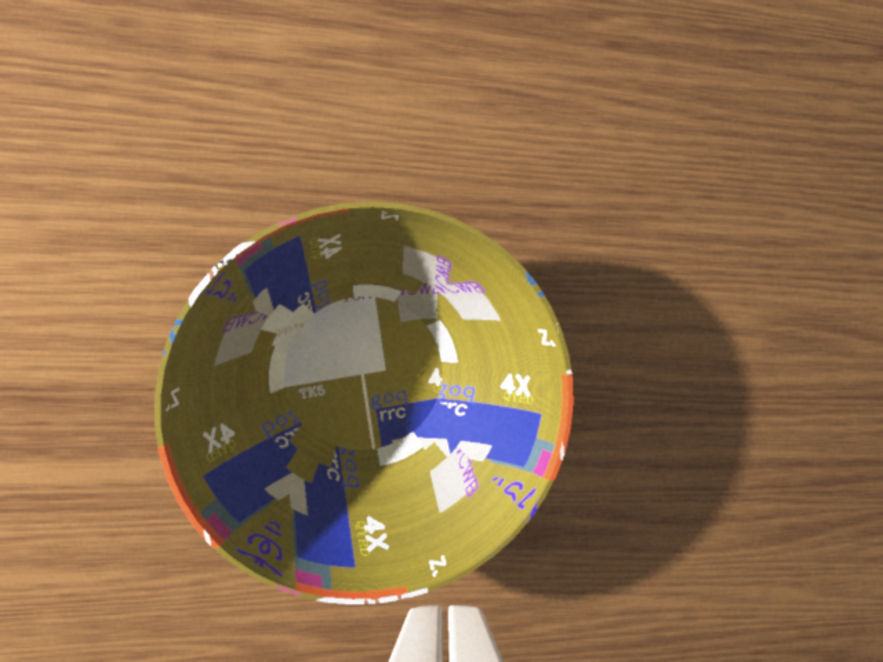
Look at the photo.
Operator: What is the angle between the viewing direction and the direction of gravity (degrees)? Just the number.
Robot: 15
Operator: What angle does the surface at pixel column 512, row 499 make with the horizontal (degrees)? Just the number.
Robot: 65
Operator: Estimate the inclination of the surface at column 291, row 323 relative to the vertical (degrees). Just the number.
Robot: 41
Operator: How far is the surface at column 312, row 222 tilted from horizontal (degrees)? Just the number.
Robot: 69
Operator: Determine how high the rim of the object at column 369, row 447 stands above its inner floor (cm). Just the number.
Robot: 5
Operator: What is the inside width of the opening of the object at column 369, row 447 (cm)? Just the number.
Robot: 12
